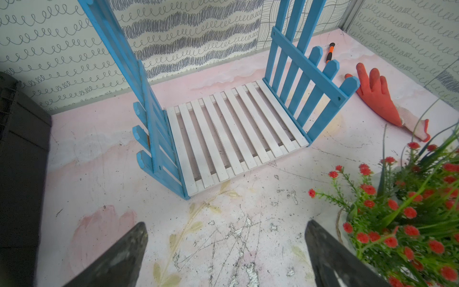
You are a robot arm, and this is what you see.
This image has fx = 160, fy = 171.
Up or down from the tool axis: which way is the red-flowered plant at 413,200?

Down.

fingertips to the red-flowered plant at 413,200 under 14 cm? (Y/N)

N.

